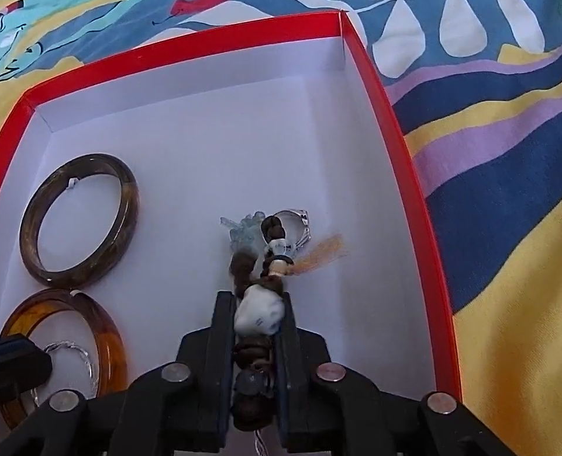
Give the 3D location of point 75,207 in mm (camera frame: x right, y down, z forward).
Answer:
(-106, -10, 165)

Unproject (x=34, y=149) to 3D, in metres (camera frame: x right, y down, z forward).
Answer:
(-0.155, -0.048, 0.185)

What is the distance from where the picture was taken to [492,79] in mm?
163

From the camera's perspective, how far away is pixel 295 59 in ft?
0.589

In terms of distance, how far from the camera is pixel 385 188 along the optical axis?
0.135 metres

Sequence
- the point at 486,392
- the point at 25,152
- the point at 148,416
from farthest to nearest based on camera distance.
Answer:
the point at 25,152
the point at 486,392
the point at 148,416

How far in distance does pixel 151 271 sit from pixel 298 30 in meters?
0.138

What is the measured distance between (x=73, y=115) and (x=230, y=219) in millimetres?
137

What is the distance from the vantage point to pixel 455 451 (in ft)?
0.177

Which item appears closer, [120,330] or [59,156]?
[120,330]

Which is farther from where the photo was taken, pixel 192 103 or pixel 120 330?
pixel 192 103

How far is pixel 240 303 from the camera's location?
0.365ft

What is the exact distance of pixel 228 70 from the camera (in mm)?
183

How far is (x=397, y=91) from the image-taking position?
168 millimetres

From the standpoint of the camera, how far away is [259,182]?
158 mm

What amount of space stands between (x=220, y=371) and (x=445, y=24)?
0.250 metres

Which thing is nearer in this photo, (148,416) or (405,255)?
(148,416)

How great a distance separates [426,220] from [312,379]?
0.182 ft

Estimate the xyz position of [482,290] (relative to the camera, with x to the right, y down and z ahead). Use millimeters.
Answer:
(71, 22, 111)

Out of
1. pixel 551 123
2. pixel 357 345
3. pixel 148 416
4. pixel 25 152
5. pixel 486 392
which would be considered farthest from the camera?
pixel 25 152

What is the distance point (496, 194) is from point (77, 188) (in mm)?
202

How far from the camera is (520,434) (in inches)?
3.09

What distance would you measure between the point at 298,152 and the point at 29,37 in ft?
1.433
